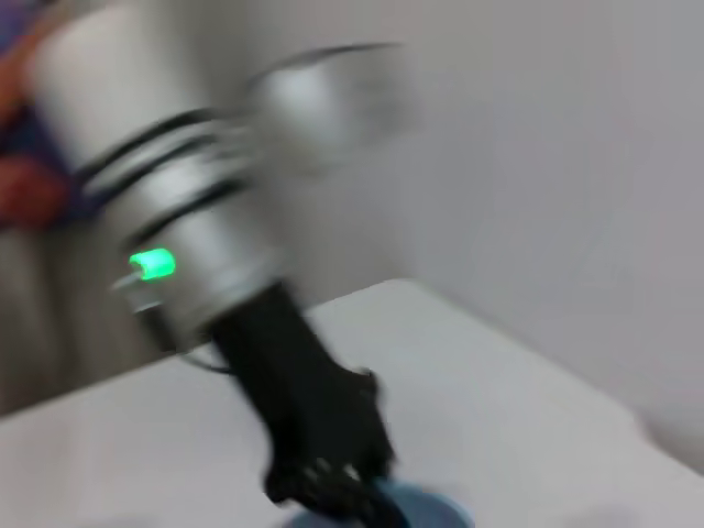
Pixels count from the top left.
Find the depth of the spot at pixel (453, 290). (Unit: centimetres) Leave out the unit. 72.6
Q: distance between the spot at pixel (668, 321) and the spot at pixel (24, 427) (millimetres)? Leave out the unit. 609
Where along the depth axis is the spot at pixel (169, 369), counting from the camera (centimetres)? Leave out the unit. 74.2
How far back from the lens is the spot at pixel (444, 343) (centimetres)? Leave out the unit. 69.4
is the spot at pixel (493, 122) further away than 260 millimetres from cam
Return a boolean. True
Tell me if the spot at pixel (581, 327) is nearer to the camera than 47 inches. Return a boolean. True
